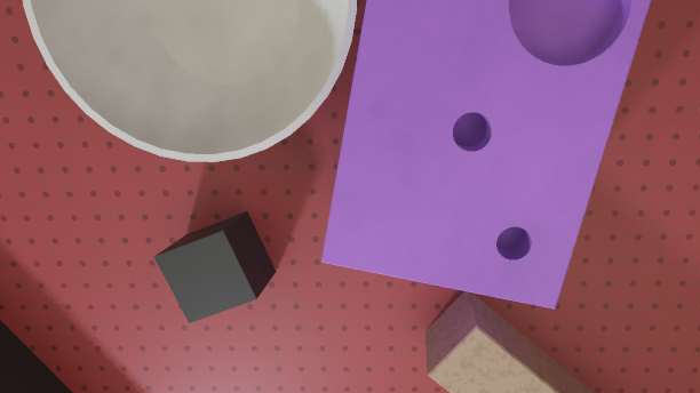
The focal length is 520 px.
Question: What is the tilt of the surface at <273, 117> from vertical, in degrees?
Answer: 30 degrees.

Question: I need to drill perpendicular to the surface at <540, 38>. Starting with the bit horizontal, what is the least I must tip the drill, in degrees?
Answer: 90 degrees.

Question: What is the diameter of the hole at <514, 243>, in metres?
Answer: 0.012 m.

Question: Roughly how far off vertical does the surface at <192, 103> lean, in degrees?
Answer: 44 degrees.

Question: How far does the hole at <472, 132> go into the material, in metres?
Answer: 0.012 m.

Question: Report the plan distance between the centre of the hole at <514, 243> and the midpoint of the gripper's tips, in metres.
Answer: 0.039 m.

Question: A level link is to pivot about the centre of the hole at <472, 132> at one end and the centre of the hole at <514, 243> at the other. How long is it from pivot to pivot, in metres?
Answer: 0.041 m.

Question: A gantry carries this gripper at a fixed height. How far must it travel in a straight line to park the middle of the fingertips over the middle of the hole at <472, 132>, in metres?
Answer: 0.056 m.

